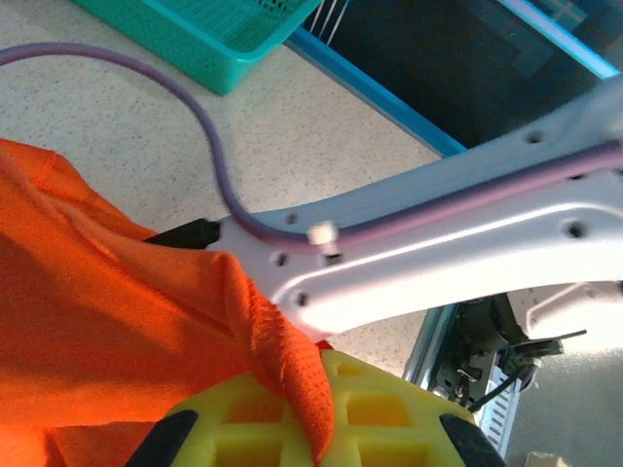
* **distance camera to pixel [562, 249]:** 120 mm.
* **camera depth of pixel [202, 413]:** 62 mm.
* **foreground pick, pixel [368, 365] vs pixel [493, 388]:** Pixel [368, 365].
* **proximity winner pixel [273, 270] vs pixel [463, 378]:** Pixel [273, 270].
